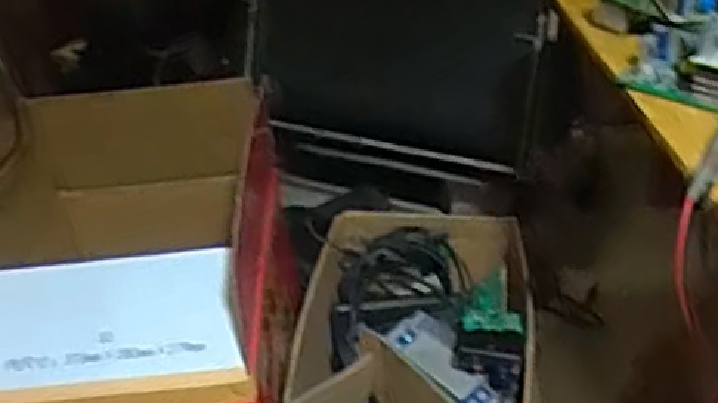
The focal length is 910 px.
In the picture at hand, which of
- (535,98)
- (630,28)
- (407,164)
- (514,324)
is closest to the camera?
(630,28)

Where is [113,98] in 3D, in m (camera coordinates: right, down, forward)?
(-0.292, -0.123, 1.110)

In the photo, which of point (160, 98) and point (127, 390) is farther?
point (160, 98)

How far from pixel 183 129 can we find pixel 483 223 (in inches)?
15.90

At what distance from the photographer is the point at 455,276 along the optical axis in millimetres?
1198

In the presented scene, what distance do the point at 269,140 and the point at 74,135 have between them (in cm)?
36.0

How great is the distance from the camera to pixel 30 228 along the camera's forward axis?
47.95 inches

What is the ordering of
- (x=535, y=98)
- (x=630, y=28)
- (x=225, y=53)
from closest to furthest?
(x=630, y=28), (x=535, y=98), (x=225, y=53)

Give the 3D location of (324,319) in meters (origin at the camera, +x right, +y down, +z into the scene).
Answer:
(-0.042, 0.144, 1.116)

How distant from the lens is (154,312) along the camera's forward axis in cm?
91.1

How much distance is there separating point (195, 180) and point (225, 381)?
344mm

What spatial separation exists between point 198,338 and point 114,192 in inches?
13.71

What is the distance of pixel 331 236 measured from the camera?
3.878ft

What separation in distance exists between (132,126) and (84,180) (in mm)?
107

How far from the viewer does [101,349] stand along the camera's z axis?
0.906 m

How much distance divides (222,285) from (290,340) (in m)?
0.196

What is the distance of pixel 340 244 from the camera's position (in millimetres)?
1184

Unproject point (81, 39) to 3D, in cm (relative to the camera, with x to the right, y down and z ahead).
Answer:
(-48.3, -28.5, 163.7)

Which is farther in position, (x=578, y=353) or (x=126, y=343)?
(x=578, y=353)

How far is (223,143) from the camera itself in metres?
1.130

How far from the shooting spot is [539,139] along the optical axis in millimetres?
1199

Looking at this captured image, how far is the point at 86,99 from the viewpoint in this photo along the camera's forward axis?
1.107 m
